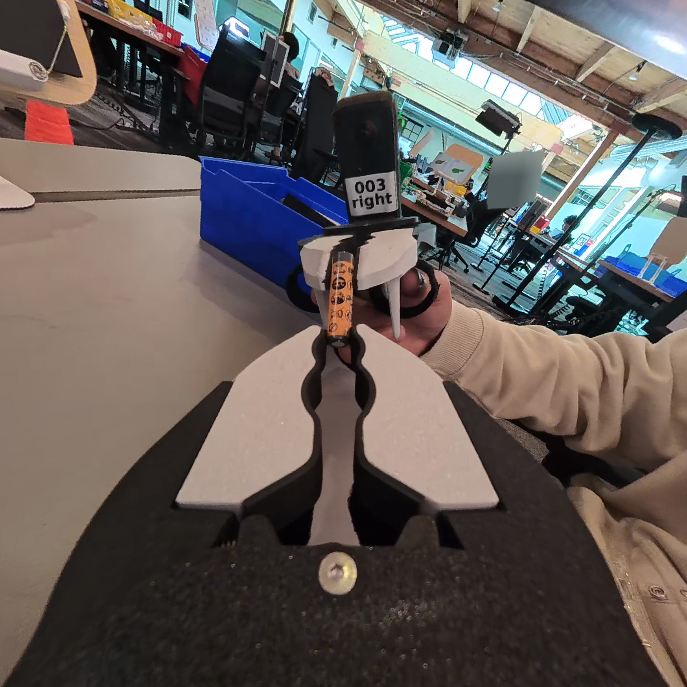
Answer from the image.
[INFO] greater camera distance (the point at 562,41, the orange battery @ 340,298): point at 562,41
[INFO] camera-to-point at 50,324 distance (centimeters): 24.2
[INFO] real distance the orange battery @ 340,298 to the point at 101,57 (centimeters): 586.4
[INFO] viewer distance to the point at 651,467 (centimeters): 34.6
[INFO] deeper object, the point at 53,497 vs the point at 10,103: point at 10,103
